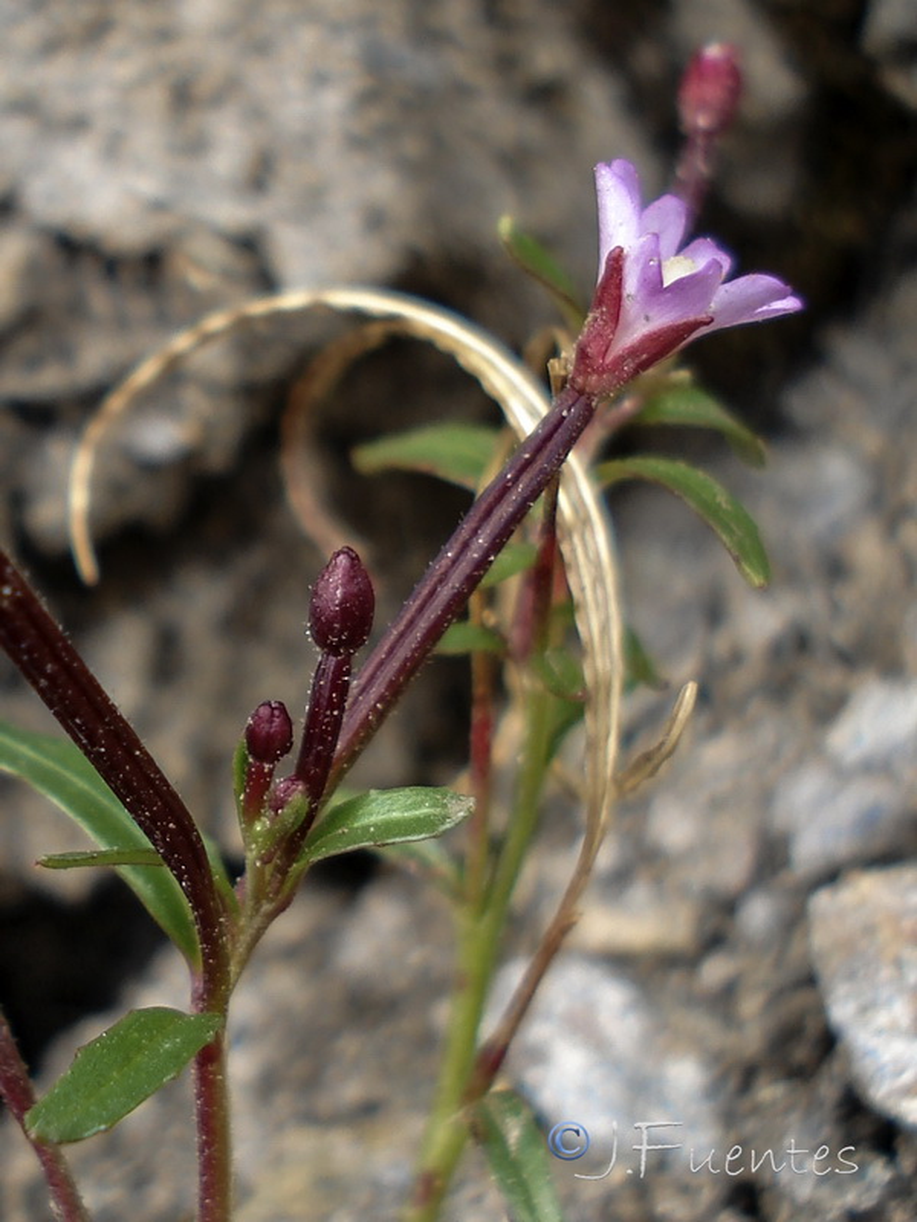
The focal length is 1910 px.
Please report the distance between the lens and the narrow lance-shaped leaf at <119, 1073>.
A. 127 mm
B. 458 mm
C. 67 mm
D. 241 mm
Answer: C
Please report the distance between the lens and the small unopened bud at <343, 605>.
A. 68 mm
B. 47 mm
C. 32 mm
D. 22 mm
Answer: A
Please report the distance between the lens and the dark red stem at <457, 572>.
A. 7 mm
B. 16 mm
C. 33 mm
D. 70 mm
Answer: D
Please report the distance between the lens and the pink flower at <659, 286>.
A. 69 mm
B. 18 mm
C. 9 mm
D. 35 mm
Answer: A
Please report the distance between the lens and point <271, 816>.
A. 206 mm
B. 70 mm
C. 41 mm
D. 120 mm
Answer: B
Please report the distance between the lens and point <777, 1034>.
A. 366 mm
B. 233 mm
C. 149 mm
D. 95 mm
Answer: D
